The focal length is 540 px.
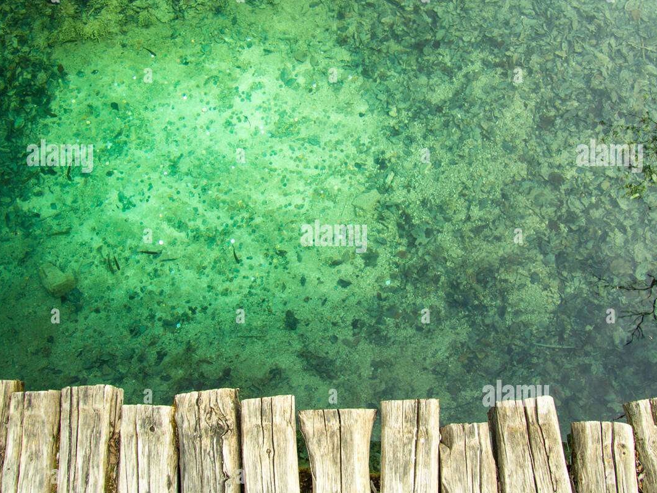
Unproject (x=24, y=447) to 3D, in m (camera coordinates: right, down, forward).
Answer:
(-1.51, 1.00, 2.69)

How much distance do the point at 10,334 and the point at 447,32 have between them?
12.9 feet

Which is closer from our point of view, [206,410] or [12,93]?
[206,410]

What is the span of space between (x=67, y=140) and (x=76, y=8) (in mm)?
1084

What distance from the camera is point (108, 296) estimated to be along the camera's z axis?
12.9 ft

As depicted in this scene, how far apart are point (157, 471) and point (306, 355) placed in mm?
1408

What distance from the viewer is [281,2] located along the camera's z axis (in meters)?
4.36

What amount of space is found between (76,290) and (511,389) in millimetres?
3168

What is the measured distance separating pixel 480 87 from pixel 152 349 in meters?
3.14

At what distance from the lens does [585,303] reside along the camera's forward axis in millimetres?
3888

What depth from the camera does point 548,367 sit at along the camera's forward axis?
3.79 metres

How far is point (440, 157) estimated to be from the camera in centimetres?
412

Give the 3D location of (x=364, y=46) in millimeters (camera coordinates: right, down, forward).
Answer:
(284, -1553, 4289)

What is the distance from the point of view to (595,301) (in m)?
3.90

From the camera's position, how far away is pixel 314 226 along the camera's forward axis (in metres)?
4.03

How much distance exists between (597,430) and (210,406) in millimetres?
1911

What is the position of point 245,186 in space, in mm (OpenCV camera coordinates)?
(-616, -449, 4083)

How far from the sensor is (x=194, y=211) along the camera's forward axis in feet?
13.3

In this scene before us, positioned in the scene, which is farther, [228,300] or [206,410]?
[228,300]

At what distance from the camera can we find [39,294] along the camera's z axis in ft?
12.9
